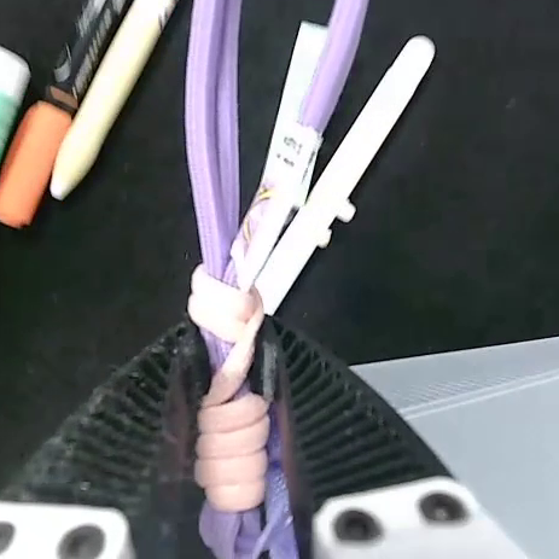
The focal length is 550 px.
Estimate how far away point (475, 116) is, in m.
0.203
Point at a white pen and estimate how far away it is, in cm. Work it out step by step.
Pixel: (133, 45)
Edge pixels: (95, 75), (129, 93)
Apparent span = √((129 - 95)² + (93 - 75)²) = 38 px
True span ≈ 1.3 cm
Distance from the camera = focal length · true span / apparent span = 550 · 1.3 / 38 = 18.8 cm
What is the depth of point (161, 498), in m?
0.089
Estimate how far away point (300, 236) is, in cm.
19.4
